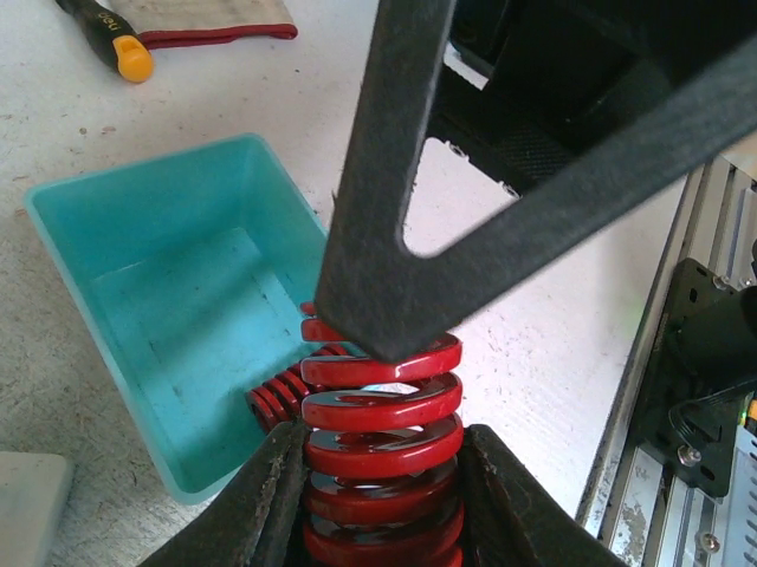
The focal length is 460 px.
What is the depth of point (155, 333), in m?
0.243
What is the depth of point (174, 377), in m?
0.235
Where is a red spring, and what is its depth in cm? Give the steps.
Position in the image: (382, 501)
Opposite edges: (306, 452), (457, 450)
Size in pixels = sqrt((457 - 306)^2 + (452 - 450)^2) = 151 px
Physical size: about 2.8 cm
Distance = focal length * physical size / size in pixels = 460 * 2.8 / 151 = 8.5 cm
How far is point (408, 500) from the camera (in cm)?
8.1
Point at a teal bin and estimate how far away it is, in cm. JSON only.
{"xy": [187, 253], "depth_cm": 26.9}
